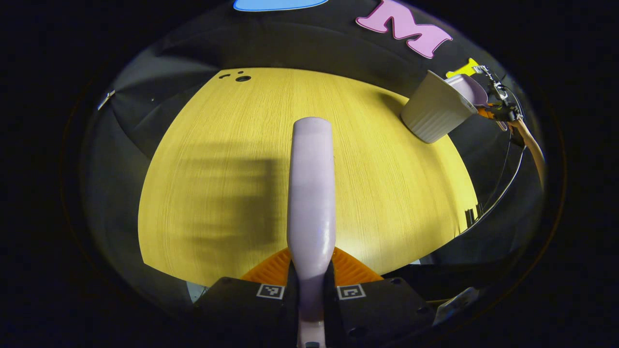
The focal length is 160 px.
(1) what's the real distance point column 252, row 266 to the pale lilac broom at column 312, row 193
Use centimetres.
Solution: 16.6
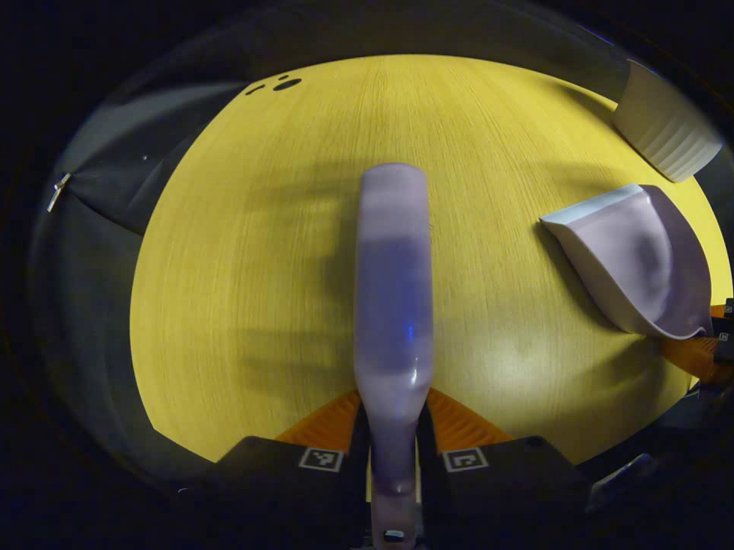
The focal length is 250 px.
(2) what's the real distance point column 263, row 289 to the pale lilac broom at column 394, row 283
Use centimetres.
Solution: 11.3
